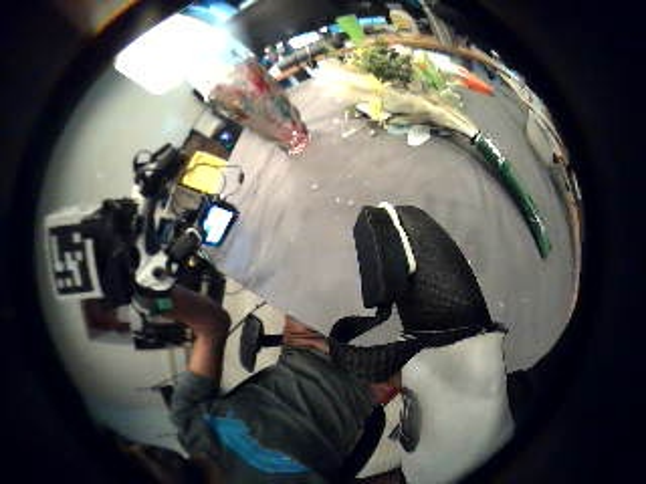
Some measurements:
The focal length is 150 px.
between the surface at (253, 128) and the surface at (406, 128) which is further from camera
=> The surface at (253, 128).
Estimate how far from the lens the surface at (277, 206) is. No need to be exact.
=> 346mm.
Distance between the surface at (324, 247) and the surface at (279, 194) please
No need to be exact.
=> 185mm.
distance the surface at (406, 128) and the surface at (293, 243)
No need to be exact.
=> 308mm.
